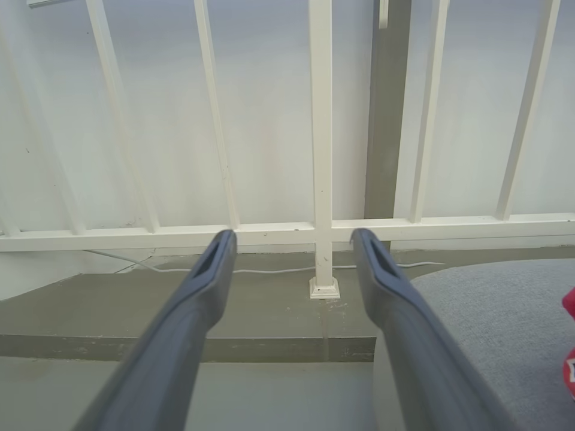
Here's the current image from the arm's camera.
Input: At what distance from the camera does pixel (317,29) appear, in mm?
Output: roughly 505 mm
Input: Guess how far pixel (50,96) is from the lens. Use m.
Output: roughly 0.746 m
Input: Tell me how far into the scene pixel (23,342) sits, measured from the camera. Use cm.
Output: roughly 66.0 cm
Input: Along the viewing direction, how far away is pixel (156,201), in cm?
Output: roughly 92.8 cm
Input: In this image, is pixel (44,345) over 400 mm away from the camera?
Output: yep
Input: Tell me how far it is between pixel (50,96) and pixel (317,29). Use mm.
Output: roughly 726 mm
